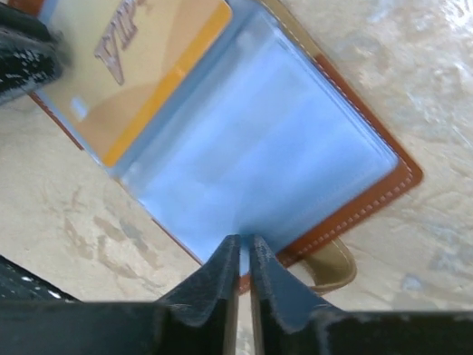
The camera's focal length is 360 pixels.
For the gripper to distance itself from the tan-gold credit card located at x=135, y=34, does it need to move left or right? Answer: Right.
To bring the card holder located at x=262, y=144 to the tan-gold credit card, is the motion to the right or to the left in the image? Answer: Left.
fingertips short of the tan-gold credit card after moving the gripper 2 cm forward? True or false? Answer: True.
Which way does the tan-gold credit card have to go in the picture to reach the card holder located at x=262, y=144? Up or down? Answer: Down.
